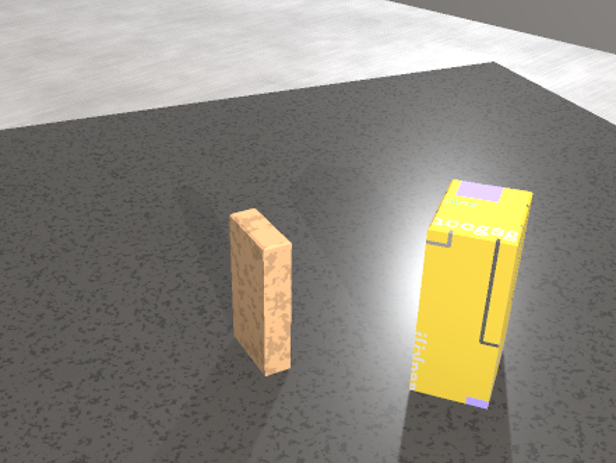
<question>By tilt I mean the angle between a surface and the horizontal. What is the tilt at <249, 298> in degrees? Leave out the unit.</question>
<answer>90</answer>
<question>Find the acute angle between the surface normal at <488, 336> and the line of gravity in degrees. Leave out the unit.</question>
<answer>90</answer>
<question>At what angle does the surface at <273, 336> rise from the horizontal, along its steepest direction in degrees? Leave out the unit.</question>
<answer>90</answer>
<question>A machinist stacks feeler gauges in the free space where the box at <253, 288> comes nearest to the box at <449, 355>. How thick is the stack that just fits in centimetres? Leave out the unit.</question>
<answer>4.4</answer>
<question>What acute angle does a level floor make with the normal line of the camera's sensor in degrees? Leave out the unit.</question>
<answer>30</answer>
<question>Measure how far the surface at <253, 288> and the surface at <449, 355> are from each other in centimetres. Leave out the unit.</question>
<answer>7.1</answer>
